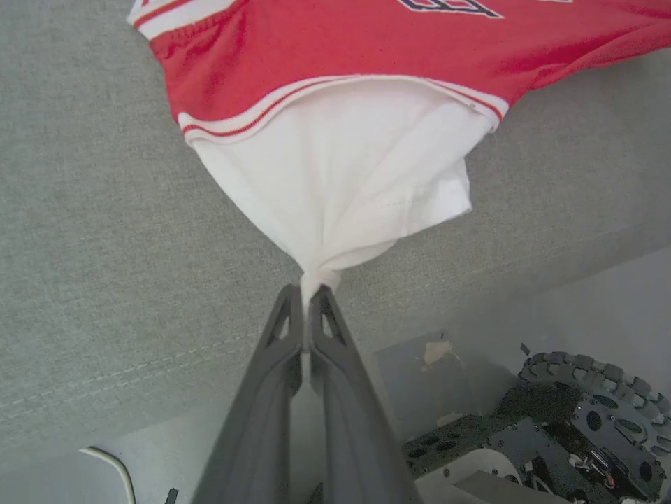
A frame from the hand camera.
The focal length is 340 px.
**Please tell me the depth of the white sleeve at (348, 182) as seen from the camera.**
~163 mm

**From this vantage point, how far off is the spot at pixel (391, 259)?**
~221 mm

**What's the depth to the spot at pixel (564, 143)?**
~291 mm

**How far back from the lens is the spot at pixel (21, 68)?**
~166 mm

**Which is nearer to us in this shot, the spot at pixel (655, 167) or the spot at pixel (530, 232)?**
the spot at pixel (530, 232)

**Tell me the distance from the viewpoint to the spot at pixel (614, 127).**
~319 mm

